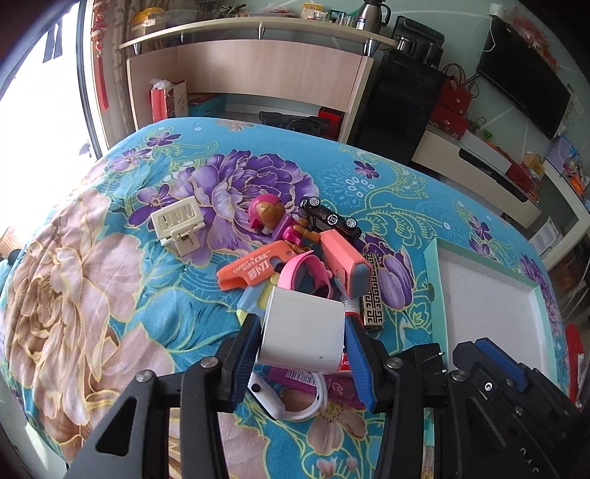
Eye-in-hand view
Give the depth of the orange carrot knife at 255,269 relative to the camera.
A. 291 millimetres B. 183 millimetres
B. 183 millimetres
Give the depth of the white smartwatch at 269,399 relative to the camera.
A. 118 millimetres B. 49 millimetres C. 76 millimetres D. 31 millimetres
A. 118 millimetres
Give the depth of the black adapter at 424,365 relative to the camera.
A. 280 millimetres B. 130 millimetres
B. 130 millimetres
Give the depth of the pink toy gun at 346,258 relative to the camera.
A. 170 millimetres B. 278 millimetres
A. 170 millimetres
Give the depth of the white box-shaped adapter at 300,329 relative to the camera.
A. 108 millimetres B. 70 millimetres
A. 108 millimetres
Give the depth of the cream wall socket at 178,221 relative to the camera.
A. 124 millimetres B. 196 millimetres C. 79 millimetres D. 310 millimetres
B. 196 millimetres
